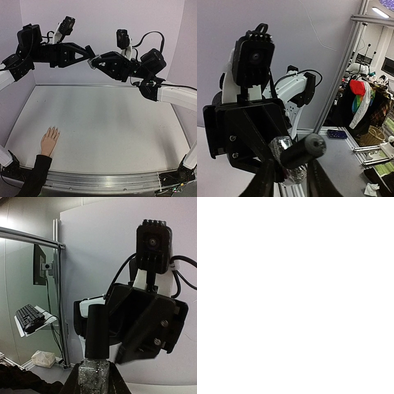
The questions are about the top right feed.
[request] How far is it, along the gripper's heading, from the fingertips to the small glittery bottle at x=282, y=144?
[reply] 0.7 in more.
